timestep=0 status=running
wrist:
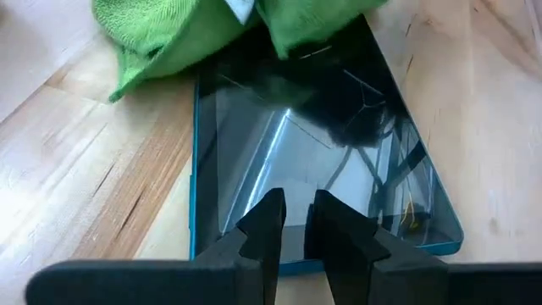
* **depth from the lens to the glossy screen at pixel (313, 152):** 0.119 m
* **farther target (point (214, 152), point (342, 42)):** point (342, 42)
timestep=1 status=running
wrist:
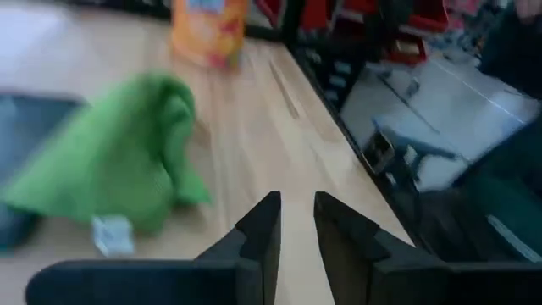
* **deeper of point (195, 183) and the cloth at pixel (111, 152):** point (195, 183)
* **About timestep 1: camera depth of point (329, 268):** 0.084 m
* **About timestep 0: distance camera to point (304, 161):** 0.117 m
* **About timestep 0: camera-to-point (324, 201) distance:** 0.094 m
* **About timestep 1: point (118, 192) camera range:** 0.212 m
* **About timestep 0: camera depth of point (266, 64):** 0.144 m
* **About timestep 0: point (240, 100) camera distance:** 0.131 m
